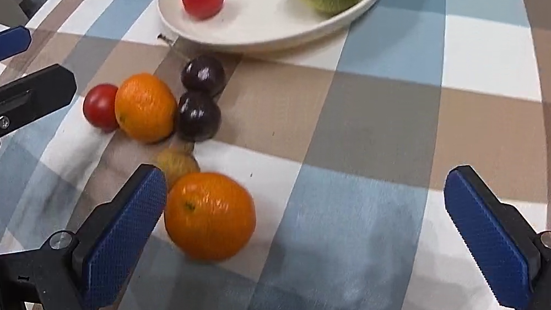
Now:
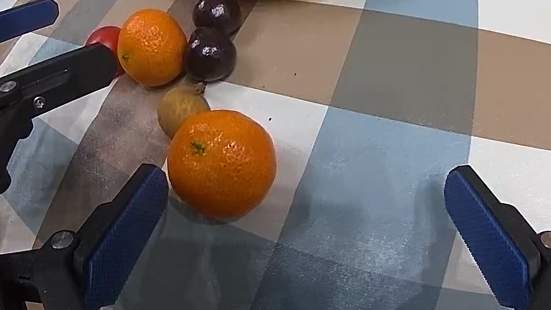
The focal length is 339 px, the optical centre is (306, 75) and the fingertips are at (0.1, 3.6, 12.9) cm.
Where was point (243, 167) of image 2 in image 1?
[227, 221]
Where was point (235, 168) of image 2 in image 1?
[220, 223]
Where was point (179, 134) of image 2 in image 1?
[173, 193]
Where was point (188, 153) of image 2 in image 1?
[182, 210]
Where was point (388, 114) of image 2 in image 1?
[355, 171]
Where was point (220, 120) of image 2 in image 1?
[208, 181]
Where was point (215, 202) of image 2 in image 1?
[204, 250]
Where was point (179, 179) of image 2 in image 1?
[174, 231]
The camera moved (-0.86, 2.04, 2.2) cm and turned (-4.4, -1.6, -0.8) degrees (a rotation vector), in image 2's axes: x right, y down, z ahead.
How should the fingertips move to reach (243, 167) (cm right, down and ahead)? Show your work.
Match in image 1: (227, 221)
Lens distortion: too large to triangulate
Depth ≈ 12.4 cm
Right of the camera ≈ -2.4 cm
Down from the camera ≈ 3.5 cm
Offset = (right, down, depth) - fingertips = (-2.4, 3.5, 12.4) - (0.1, 3.6, 12.9) = (-2.5, -0.1, -0.5) cm
Between the fingers? maybe
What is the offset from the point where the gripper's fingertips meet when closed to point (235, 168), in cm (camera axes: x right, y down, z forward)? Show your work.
Match in image 1: (220, 223)
Lens distortion: too large to triangulate
Depth ≈ 12.3 cm
Right of the camera ≈ -2.7 cm
Down from the camera ≈ 3.6 cm
Offset = (right, down, depth) - fingertips = (-2.7, 3.6, 12.3) - (0.1, 3.6, 12.9) = (-2.8, 0.0, -0.6) cm
Between the fingers? maybe
